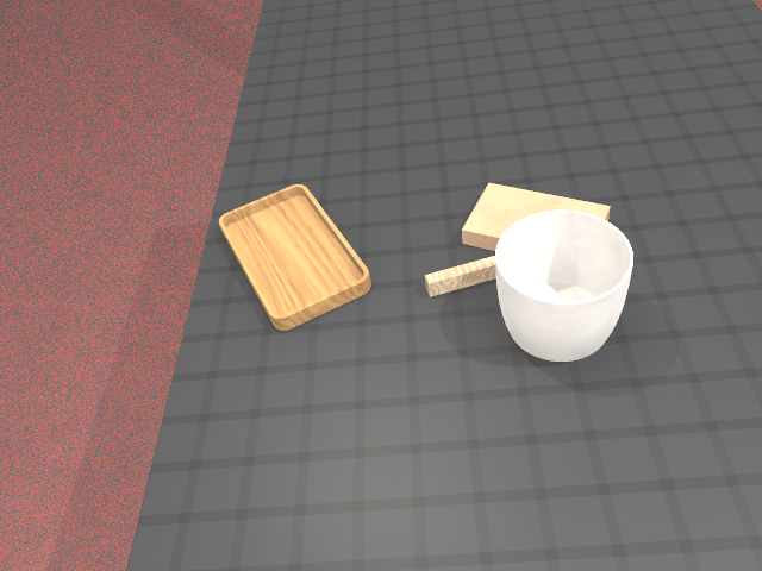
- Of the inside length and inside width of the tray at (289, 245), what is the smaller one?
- 0.09 m
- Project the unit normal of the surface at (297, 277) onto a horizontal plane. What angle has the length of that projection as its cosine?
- 90°
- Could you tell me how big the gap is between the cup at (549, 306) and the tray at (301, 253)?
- 0.12 m
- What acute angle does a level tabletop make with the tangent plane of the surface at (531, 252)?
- 85°
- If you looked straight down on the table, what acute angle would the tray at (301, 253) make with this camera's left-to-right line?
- 63°
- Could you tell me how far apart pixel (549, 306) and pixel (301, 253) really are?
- 0.26 m
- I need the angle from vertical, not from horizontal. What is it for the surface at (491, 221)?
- 90°
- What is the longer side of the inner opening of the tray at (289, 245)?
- 0.15 m
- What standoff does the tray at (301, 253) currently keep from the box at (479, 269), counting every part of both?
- 0.05 m
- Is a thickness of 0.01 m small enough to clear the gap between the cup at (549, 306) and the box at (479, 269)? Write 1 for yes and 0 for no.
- 1
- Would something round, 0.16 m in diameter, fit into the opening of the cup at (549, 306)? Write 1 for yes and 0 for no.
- 0
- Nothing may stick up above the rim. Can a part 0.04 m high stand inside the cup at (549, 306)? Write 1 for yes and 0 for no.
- 1
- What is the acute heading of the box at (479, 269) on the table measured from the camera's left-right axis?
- 14°
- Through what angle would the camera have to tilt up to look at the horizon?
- 46°
